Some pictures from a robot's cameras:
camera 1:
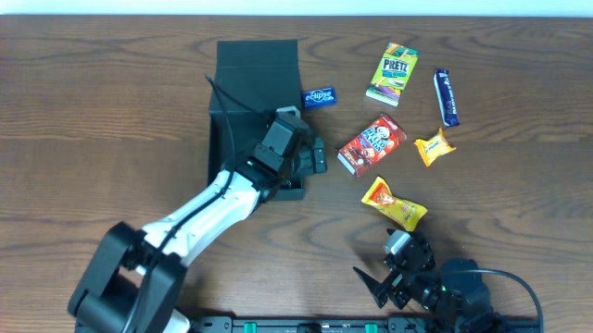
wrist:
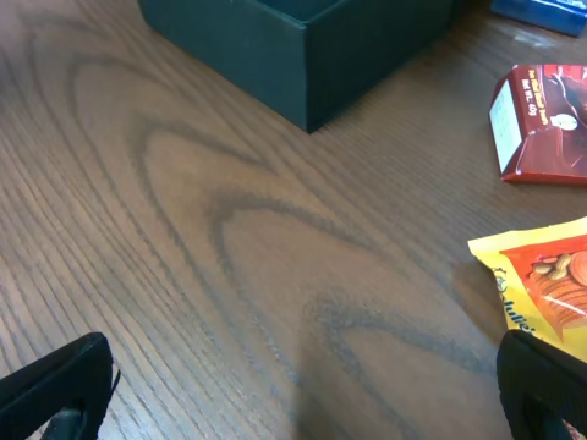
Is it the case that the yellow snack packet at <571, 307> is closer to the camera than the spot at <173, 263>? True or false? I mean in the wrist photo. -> True
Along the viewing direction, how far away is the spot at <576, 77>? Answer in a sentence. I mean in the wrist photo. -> I'd say 22.7 cm.
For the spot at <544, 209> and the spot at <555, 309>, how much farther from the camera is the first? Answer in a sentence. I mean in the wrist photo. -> Depth difference is 6.1 cm.
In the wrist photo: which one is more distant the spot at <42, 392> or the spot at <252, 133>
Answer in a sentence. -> The spot at <252, 133> lies farther out.
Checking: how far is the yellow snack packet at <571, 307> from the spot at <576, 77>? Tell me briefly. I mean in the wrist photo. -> Straight line: 14.2 cm.
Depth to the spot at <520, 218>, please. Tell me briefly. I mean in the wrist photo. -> Roughly 23.2 cm from the viewpoint.
